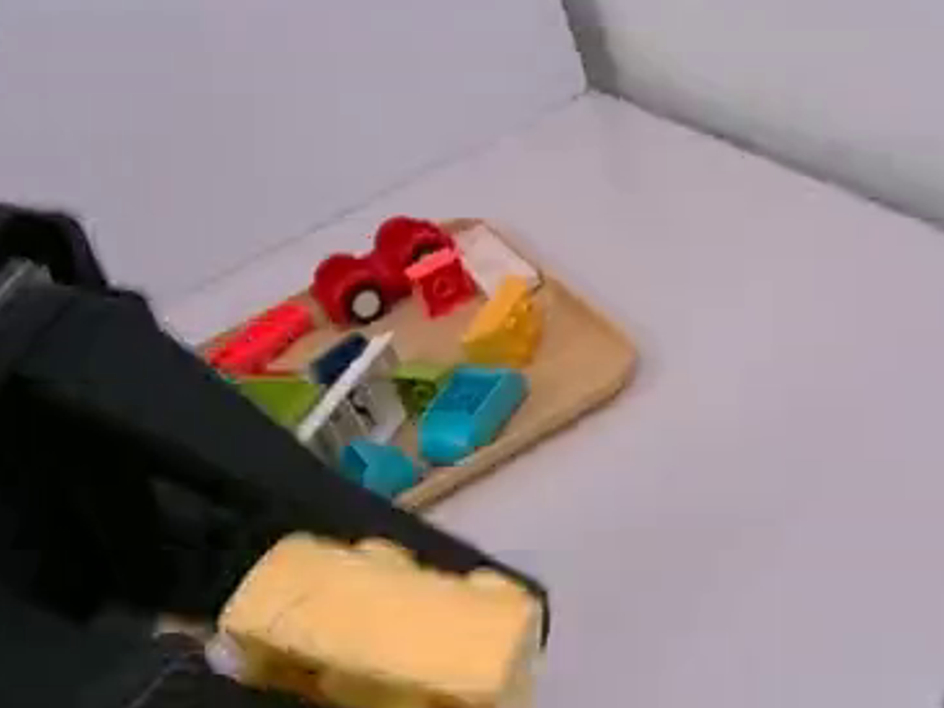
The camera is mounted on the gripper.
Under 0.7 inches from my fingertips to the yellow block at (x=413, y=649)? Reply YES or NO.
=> NO
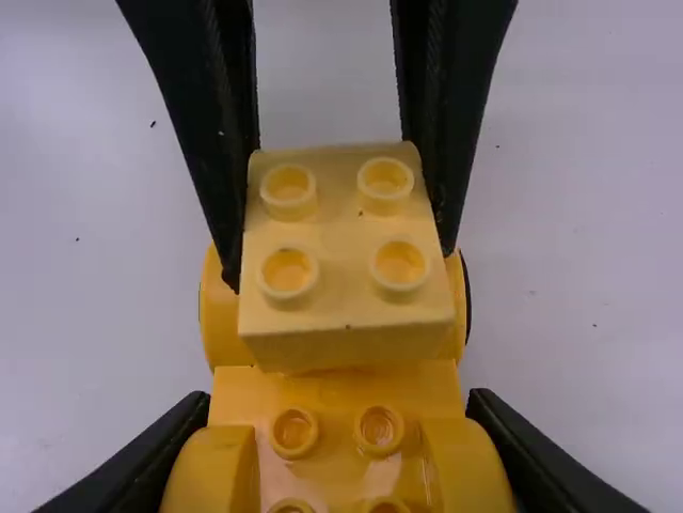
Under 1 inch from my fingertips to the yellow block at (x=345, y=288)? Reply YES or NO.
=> NO
